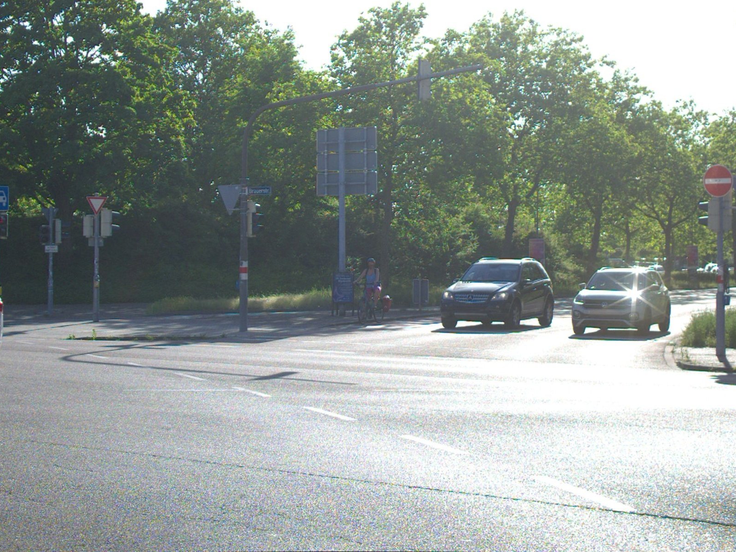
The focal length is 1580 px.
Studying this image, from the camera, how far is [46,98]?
189ft

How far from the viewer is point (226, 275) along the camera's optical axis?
60979 mm

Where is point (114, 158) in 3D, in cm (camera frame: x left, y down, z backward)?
(879, -404, -5460)

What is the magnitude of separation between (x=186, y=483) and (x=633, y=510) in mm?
2887

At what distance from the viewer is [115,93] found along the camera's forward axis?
55021 millimetres

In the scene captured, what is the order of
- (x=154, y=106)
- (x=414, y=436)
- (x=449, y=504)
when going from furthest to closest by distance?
(x=154, y=106) → (x=414, y=436) → (x=449, y=504)

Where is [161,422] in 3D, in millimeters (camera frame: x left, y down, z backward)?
(1808, 1279, -13794)

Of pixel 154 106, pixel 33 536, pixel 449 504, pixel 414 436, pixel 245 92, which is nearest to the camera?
pixel 33 536

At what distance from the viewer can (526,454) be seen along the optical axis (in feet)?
38.6

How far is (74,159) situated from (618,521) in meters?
46.4

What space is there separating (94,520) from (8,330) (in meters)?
14.5

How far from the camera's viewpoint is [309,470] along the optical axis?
10.7 metres

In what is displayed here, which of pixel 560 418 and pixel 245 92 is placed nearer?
pixel 560 418

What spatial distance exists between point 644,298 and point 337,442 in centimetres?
2486

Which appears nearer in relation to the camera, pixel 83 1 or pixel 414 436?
pixel 414 436

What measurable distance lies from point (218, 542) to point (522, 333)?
26839 mm

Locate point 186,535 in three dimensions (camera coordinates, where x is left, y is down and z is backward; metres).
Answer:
(0.96, 1.36, -8.30)

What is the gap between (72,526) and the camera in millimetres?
8408

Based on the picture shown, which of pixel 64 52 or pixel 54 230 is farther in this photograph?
pixel 54 230

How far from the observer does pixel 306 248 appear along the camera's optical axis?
69497 millimetres

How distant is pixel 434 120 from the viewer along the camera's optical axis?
5838 centimetres

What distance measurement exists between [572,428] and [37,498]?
19.1ft

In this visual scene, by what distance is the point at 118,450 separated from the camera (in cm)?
1167
